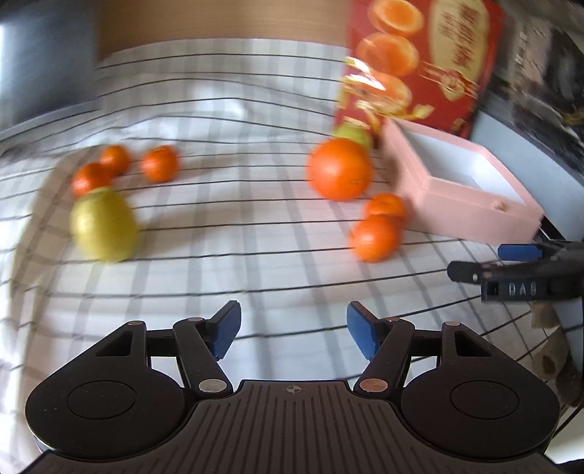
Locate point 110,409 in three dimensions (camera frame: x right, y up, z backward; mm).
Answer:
(-42, -39, -43)

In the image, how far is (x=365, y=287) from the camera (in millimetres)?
216

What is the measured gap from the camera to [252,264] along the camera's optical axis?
0.22 metres

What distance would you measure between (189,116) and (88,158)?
0.16m

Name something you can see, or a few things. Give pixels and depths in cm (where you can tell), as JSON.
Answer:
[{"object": "yellow-green pear", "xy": [104, 226], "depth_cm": 17.3}, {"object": "checked white cloth", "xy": [226, 277], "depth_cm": 20.8}, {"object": "large orange", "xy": [339, 170], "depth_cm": 25.3}, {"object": "open pink box", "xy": [460, 190], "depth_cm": 23.5}, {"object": "green fruit", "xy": [352, 135]}]

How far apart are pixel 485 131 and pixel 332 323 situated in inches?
18.42

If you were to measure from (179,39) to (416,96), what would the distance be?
1.298 ft

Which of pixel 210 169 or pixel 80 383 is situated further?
pixel 210 169

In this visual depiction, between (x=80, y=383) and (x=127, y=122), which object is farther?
(x=127, y=122)

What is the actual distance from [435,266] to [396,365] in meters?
0.20

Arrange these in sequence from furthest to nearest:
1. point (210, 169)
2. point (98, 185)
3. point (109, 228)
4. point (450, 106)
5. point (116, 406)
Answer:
1. point (450, 106)
2. point (210, 169)
3. point (98, 185)
4. point (109, 228)
5. point (116, 406)

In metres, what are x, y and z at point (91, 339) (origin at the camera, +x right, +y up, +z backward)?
(-0.146, -0.071, -0.149)

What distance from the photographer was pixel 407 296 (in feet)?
0.69

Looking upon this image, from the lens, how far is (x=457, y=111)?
0.36 metres

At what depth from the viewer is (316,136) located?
43.3 cm

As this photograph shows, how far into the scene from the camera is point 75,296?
0.558 feet

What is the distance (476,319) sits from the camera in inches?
7.73

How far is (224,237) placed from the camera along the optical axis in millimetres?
241
